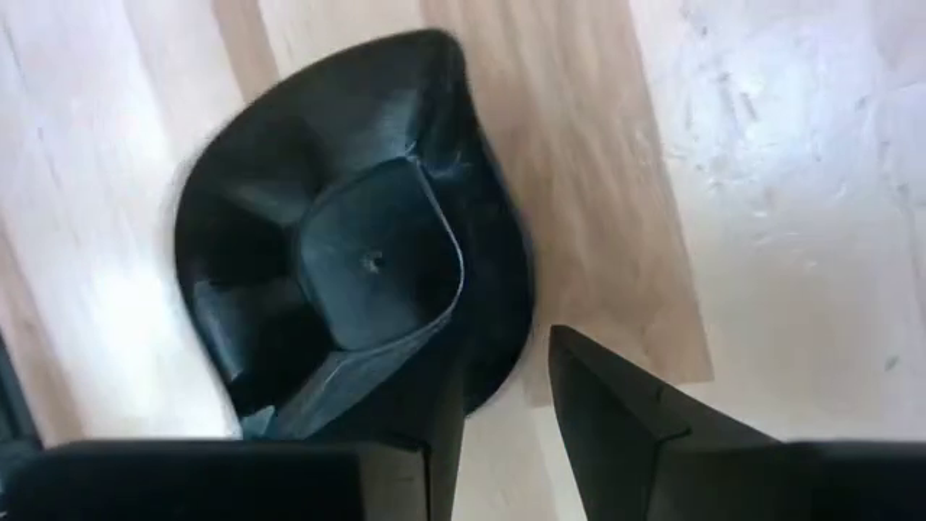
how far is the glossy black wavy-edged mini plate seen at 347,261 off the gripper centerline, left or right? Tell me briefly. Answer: Roughly 1.6 in left for the glossy black wavy-edged mini plate seen at 347,261.
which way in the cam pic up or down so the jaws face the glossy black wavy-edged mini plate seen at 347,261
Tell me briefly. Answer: Up, toward the glossy black wavy-edged mini plate seen at 347,261.
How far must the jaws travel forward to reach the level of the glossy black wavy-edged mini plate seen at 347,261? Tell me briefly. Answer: 0.7 in.
